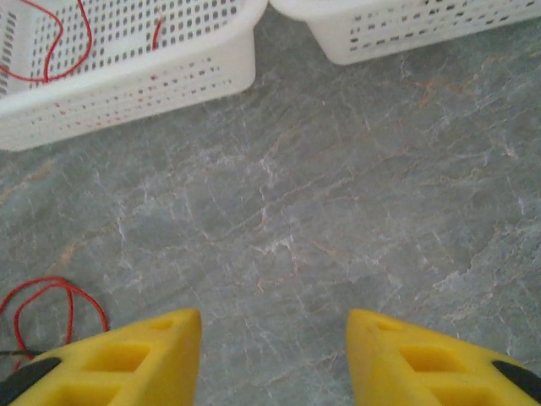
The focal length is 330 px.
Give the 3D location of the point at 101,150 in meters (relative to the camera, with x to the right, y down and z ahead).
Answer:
(-0.175, -0.051, 0.333)

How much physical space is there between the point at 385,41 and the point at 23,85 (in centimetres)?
38.8

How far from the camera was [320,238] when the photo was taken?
26.1 centimetres

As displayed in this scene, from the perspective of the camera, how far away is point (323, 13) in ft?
0.62

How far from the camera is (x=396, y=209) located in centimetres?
25.3

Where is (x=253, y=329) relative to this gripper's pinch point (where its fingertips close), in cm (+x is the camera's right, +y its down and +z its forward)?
(-1.6, 6.5, 16.1)

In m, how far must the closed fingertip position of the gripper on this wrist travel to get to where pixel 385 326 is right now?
0.03

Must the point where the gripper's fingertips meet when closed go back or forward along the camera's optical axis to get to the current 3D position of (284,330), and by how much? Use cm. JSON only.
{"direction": "forward", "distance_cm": 15.6}

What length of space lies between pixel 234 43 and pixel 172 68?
0.05 meters

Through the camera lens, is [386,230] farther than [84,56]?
No

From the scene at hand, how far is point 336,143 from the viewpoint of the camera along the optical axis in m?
0.28

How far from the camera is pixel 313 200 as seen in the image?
270mm

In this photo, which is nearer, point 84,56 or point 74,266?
point 74,266

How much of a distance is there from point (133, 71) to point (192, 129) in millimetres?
110

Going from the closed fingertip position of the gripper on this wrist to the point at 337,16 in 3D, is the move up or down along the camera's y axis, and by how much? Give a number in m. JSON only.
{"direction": "up", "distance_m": 0.144}

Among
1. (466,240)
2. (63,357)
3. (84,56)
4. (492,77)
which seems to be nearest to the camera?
(63,357)

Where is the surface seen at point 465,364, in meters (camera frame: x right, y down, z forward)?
(0.037, 0.032, 0.063)

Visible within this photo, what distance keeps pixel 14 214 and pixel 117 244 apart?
13.1cm

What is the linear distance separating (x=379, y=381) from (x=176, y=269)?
0.24 meters

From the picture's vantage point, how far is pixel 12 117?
0.25m

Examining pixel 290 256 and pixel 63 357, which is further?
pixel 290 256

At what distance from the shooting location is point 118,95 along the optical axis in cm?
25.1

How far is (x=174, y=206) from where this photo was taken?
29.7 centimetres

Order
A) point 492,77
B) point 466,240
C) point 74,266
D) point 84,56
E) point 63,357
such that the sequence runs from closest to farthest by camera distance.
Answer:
point 63,357, point 466,240, point 492,77, point 74,266, point 84,56

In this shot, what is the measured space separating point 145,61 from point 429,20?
0.654 feet

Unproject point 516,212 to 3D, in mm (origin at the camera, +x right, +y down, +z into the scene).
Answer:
(174, 9, 234)

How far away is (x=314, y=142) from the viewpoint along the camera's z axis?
11.13 inches
